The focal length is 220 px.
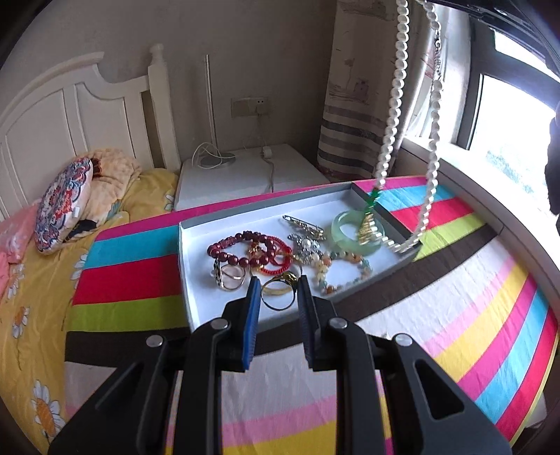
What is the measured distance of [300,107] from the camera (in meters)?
0.92

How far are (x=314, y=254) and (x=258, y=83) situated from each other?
87.1 centimetres

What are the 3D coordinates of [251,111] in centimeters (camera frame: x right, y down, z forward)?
(-12.8, -53.3, 86.7)

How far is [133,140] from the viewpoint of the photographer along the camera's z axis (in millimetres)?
719

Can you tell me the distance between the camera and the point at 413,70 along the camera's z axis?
36.7cm

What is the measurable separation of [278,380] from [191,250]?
0.634ft

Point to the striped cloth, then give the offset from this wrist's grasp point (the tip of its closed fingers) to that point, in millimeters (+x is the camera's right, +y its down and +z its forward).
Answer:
(455, 308), offset (232, 68, 69)

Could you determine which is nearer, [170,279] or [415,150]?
[170,279]

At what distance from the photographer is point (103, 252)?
268mm

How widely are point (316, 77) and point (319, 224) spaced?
0.89 meters

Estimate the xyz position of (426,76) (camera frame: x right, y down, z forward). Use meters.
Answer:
(0.431, -0.451, 0.400)

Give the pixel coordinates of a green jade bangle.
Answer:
(354, 233)

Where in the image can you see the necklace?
(396, 105)

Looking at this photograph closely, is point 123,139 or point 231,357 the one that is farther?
point 123,139

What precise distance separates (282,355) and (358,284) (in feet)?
0.35

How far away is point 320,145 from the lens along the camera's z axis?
80.2 cm

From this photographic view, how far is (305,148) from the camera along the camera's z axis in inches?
41.91

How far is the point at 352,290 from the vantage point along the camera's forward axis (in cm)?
21.7

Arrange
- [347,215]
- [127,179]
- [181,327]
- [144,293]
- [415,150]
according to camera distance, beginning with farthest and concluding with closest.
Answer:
[127,179] → [415,150] → [347,215] → [144,293] → [181,327]

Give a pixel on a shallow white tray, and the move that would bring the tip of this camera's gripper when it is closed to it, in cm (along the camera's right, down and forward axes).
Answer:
[196, 280], offset (-9.8, 2.5, 10.8)

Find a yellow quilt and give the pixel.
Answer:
[28,333]

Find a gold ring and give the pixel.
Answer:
[280, 287]

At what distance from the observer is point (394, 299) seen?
22.1 cm
